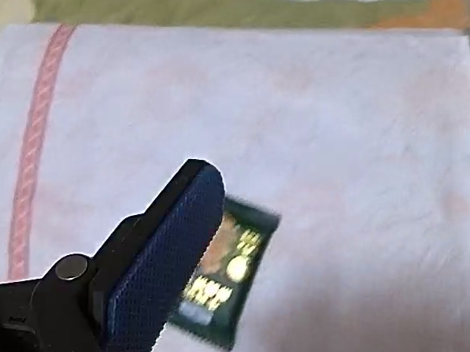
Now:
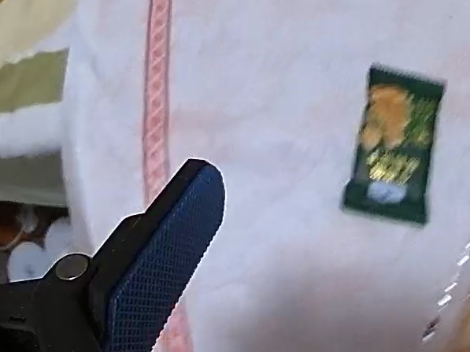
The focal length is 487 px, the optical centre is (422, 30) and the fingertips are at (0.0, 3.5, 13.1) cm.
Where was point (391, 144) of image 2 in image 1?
[206, 270]
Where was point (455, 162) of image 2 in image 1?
[272, 300]
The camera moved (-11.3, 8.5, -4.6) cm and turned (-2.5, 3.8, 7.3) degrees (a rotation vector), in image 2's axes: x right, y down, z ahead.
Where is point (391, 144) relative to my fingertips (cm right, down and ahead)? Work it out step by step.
Match in image 1: (206, 270)
Lens distortion: too large to triangulate
Depth ≈ 30.7 cm
Right of the camera = (x - centre x) · depth / focal length = (391 - 422) · 30.7 / 487 = -2.0 cm
Down from the camera = (y - centre y) · depth / focal length = (144 - 30) · 30.7 / 487 = 7.2 cm
From the fingertips = (right, down, depth) - fingertips = (-2.0, 7.2, 30.7) - (0.0, 3.5, 13.1) = (-2.0, 3.7, 17.6) cm
Would closing now pinch that exact spot? no
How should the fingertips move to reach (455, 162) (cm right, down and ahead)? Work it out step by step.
Match in image 1: (272, 300)
Lens distortion: too large to triangulate
Depth ≈ 31.3 cm
Right of the camera ≈ 2.1 cm
Down from the camera ≈ 8.7 cm
From the fingertips = (right, down, depth) - fingertips = (2.1, 8.7, 31.3) - (0.0, 3.5, 13.1) = (2.1, 5.2, 18.2) cm
Would closing now pinch that exact spot? no
